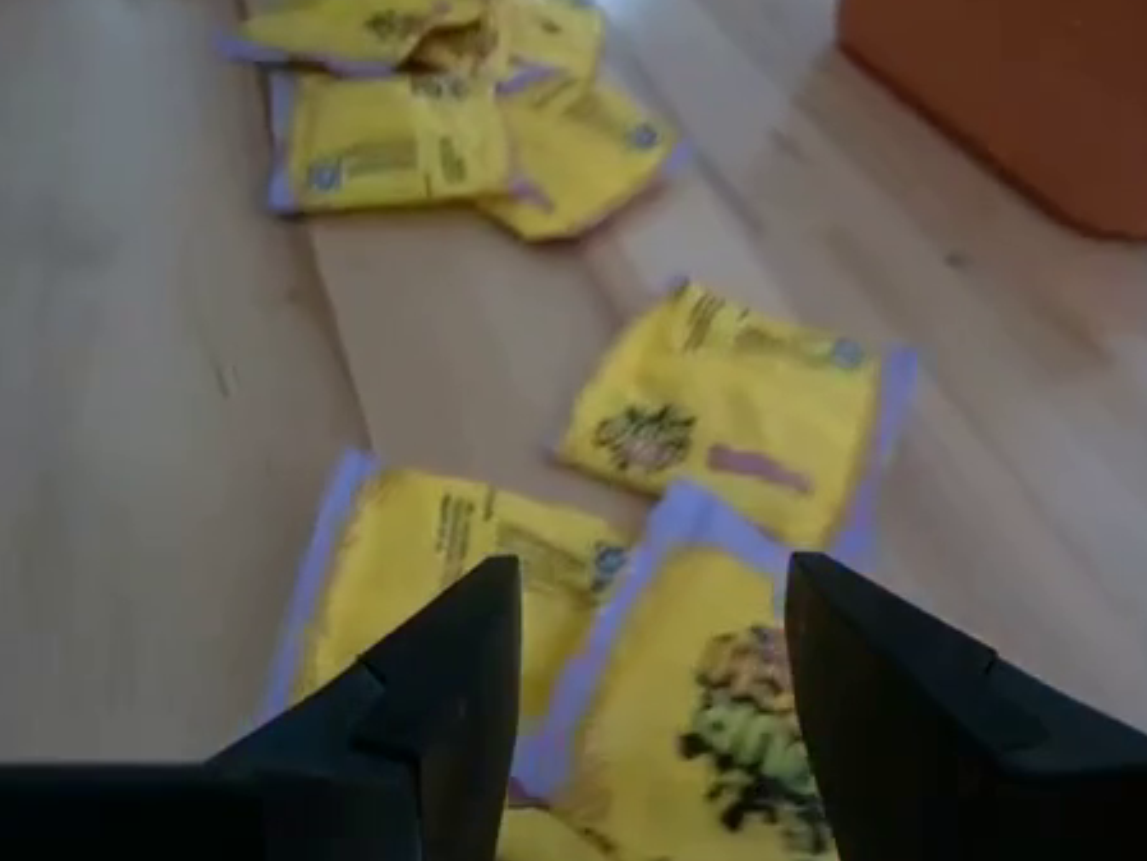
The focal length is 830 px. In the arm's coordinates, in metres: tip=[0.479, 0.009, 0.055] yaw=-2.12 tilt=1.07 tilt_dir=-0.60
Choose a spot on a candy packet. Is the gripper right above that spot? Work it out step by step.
Candy packet: at (410, 525)
Going straight down, the gripper lands at: (585, 728)
Gap right in the picture ≈ -0.036 m
Gap up in the picture ≈ 0.043 m
Picture right, in the arm's axes = (cos(yaw), sin(yaw)) = (cos(-2.12), sin(-2.12)) = (-0.522, -0.853)
Picture up, in the arm's axes = (-sin(yaw), cos(yaw)) = (0.853, -0.522)
Move = gap right × picture right + gap up × picture up = -0.036 × (-0.522, -0.853) + 0.043 × (0.853, -0.522) = (0.055, 0.008) m
Target = tip + move = (0.479, 0.009) + (0.055, 0.008) = (0.534, 0.017) m
Length of the move = √(0.055² + 0.008²) = 0.056 m
Lined up (within 0.02 m)? 0.056 ≥ 0.02, so no
